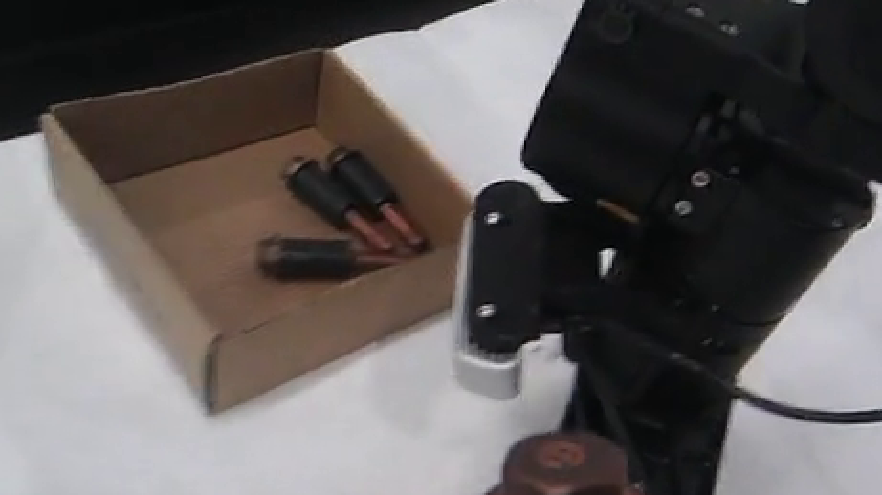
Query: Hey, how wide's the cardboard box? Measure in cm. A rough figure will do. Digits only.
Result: 16
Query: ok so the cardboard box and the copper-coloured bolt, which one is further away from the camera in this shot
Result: cardboard box
